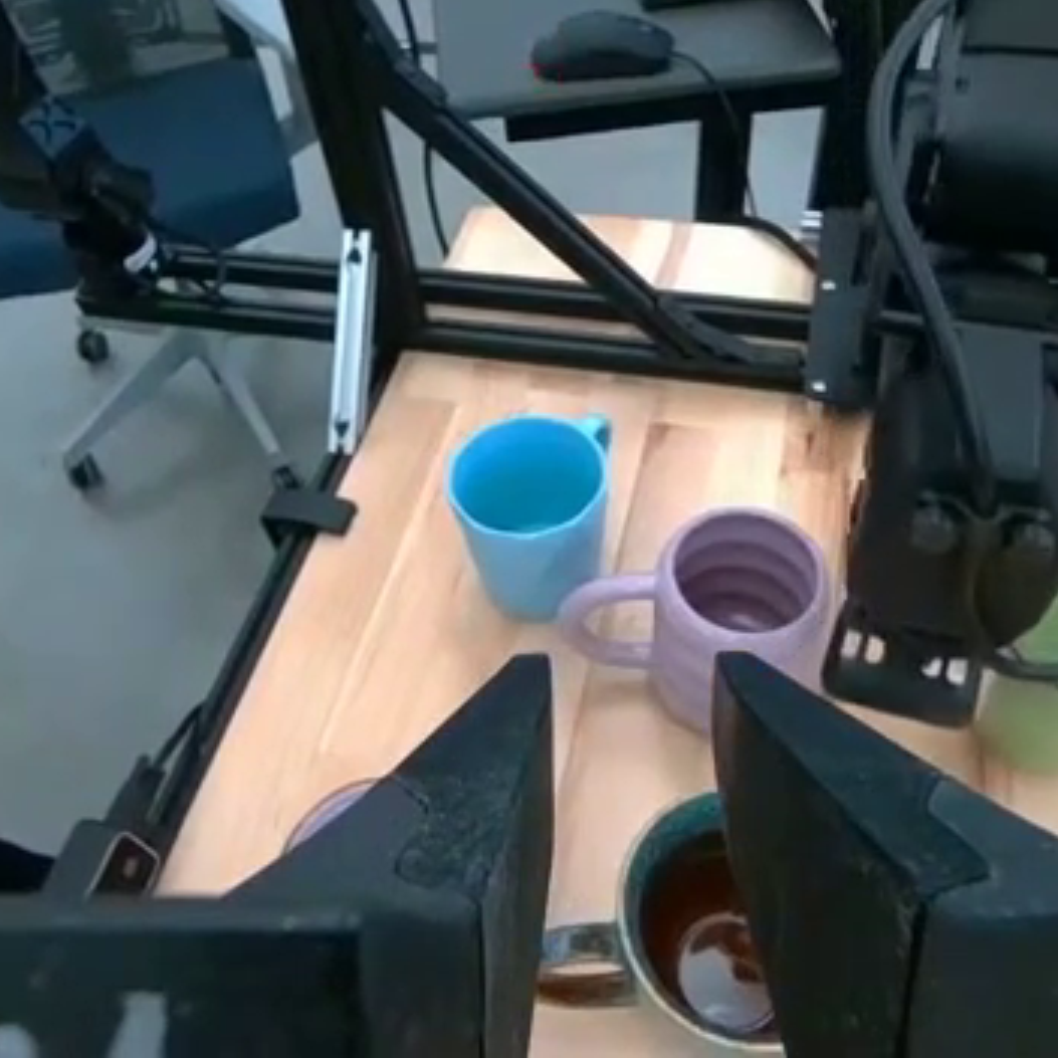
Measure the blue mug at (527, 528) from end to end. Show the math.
Actual size: about 11.9 cm
Opposite edges: (527, 414), (527, 619)
Size in pixels = 619 - 414 = 205 px
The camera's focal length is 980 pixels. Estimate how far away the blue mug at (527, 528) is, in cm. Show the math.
Depth = focal length * actual size / size in pixels = 980 * 11.9 / 205 = 56.9 cm
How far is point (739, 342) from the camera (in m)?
0.696
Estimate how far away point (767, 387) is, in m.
0.692
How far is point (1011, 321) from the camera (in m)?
0.280
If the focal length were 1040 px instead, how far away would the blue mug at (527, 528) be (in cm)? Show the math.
Depth = focal length * actual size / size in pixels = 1040 * 11.9 / 205 = 60.4 cm
